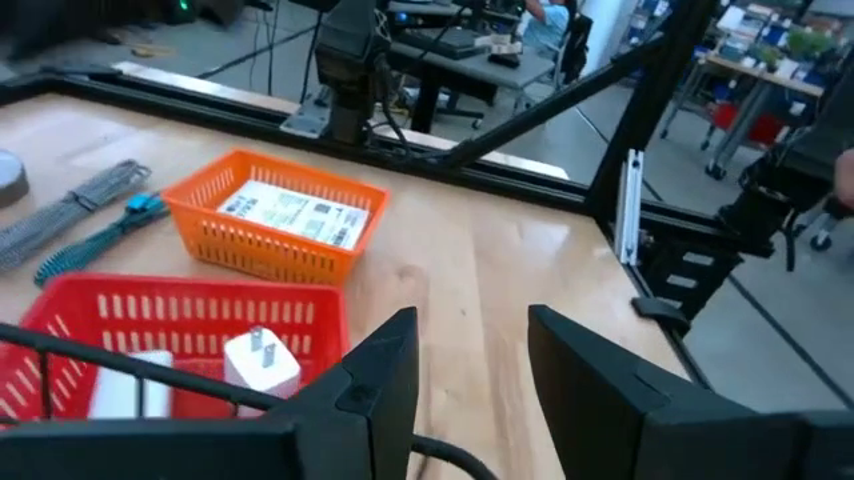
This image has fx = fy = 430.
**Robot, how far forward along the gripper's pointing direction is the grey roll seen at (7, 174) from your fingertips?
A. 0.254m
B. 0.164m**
A

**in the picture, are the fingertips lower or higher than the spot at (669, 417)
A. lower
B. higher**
B

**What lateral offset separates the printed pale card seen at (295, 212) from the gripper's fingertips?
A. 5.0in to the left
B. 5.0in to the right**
A

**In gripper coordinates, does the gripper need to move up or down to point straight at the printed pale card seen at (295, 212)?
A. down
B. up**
A

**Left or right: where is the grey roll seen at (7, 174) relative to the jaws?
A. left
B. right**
A

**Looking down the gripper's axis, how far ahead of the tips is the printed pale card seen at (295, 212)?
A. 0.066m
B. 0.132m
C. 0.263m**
C

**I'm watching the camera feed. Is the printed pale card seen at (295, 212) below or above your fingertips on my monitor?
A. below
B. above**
B

